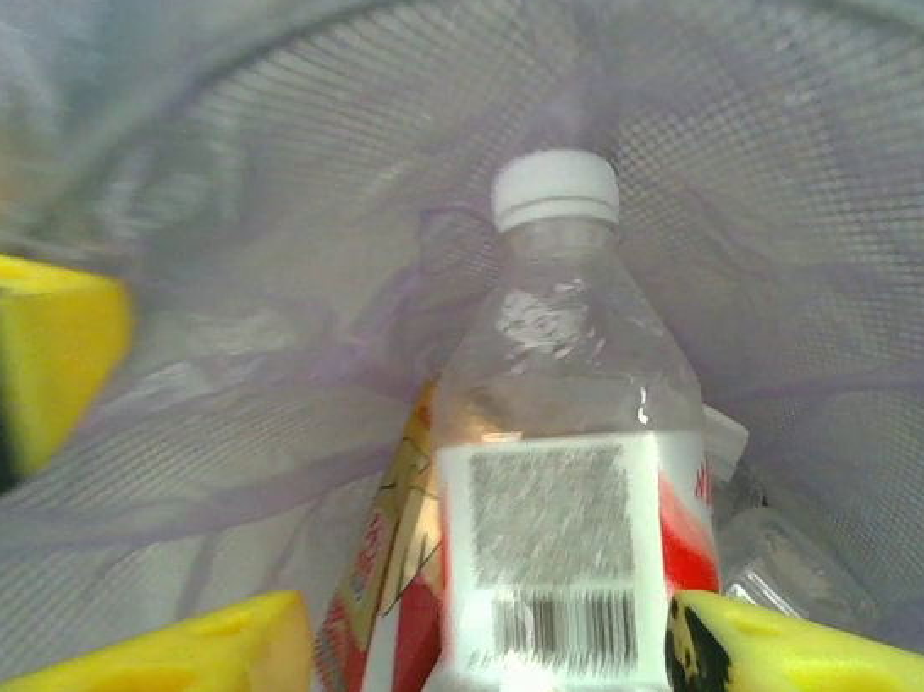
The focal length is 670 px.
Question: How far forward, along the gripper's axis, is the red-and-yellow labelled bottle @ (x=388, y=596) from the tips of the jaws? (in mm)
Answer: 115 millimetres.

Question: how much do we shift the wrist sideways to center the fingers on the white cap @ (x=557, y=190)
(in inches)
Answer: 0.7 inches right.

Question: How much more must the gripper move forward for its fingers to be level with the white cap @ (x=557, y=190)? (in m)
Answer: 0.097 metres.

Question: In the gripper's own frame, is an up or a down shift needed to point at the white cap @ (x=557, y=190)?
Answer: Up.

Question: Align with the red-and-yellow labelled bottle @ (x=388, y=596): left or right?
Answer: Left.

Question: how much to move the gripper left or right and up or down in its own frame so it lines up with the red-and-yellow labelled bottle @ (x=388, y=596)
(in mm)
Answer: 34 millimetres left, 108 millimetres down.

